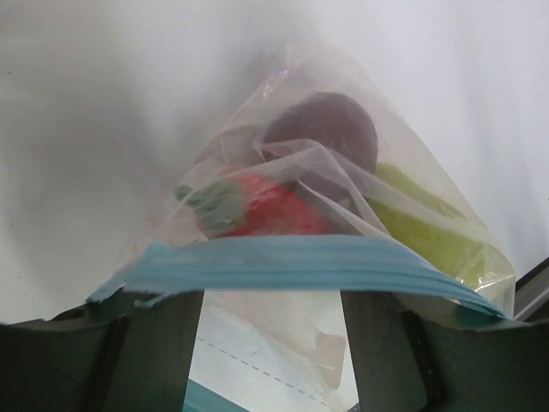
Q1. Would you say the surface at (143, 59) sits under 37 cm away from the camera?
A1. Yep.

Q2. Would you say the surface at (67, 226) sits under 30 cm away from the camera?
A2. Yep.

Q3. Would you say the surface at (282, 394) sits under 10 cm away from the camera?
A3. Nope.

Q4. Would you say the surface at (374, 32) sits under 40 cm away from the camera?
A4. Yep.

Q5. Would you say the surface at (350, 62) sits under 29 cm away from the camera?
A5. Yep.

